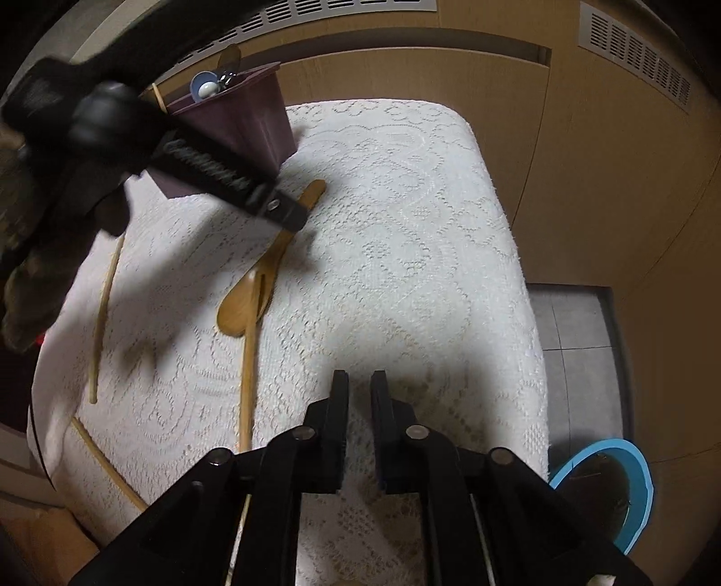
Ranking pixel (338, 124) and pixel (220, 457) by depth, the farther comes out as pixel (338, 124).
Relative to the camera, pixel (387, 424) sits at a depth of nine centimetres.
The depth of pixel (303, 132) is twenty-eight centimetres.
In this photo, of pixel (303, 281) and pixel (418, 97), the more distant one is pixel (418, 97).
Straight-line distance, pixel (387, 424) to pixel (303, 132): thirty-two centimetres.
